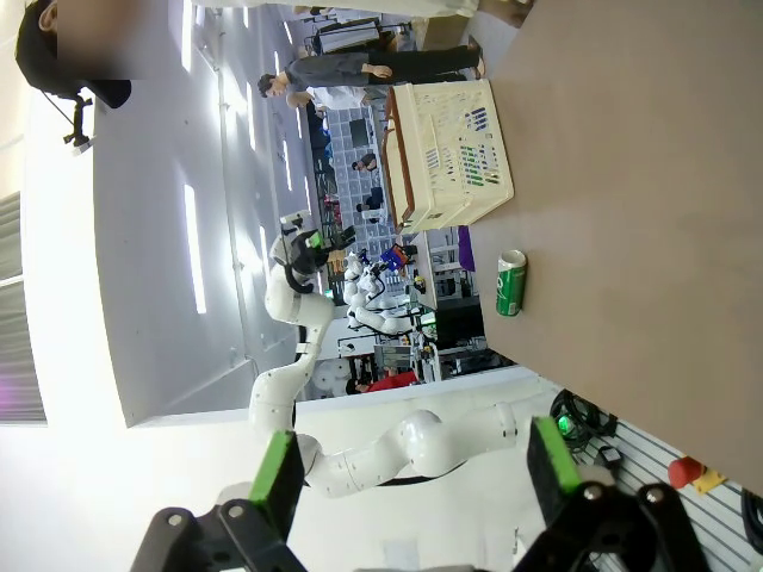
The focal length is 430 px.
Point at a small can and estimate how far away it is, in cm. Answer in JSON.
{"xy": [512, 285], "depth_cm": 79.9}
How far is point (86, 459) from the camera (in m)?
1.798
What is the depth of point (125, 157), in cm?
214.7
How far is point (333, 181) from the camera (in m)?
5.470
